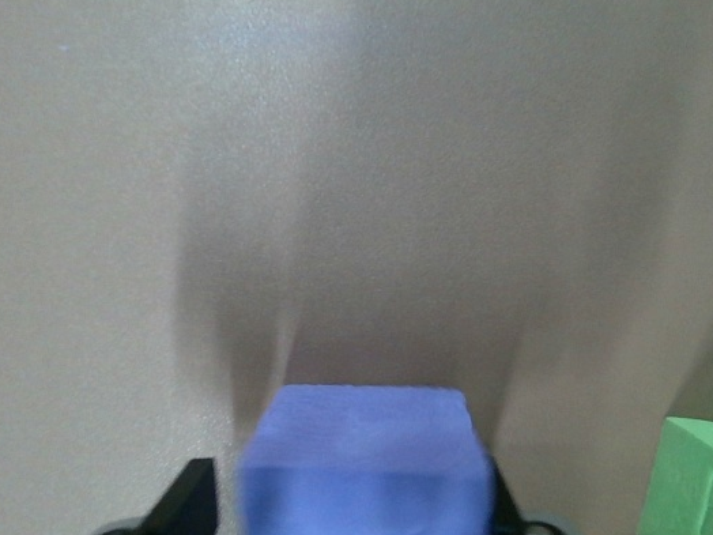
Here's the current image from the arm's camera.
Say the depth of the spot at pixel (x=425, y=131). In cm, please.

~16.4 cm

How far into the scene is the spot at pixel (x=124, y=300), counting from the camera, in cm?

~16.7 cm

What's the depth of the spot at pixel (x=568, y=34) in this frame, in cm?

~16.1 cm

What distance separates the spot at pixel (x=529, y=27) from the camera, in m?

~0.160 m

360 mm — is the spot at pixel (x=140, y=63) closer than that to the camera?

yes

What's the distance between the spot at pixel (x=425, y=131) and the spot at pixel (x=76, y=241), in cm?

~11.3 cm

